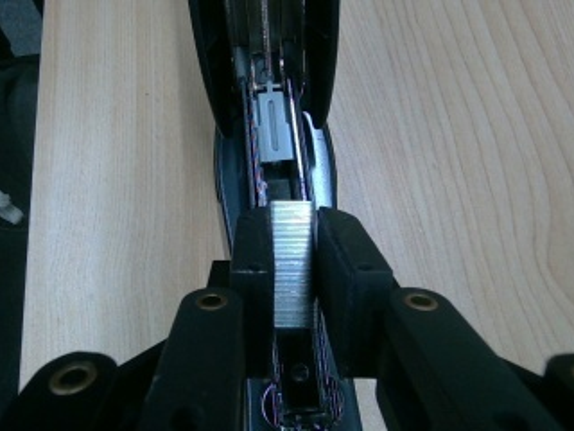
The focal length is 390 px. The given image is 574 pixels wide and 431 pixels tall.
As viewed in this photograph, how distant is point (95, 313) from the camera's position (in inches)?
6.38

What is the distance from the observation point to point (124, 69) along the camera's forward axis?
0.200m

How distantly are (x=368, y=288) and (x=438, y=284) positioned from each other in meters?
0.107

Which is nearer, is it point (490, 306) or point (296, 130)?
point (296, 130)

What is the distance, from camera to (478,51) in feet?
0.673

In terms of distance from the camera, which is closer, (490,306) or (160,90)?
(490,306)

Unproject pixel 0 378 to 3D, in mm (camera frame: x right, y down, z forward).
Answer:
(-171, 97, 220)

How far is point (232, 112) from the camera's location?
0.155 meters

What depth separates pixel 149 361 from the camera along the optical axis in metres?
0.065

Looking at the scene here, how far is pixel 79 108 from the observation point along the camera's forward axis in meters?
0.193

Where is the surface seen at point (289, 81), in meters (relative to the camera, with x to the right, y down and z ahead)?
(0.001, -0.051, 0.148)

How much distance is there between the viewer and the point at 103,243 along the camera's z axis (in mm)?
172

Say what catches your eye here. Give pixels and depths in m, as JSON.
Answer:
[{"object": "staple strip", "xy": [293, 261], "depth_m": 0.099}]

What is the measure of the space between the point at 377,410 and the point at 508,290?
0.075 m

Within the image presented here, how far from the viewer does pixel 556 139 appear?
190mm

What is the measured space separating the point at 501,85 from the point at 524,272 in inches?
3.66

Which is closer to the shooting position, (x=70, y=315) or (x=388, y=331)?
(x=388, y=331)

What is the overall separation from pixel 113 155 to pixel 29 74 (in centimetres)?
18.6
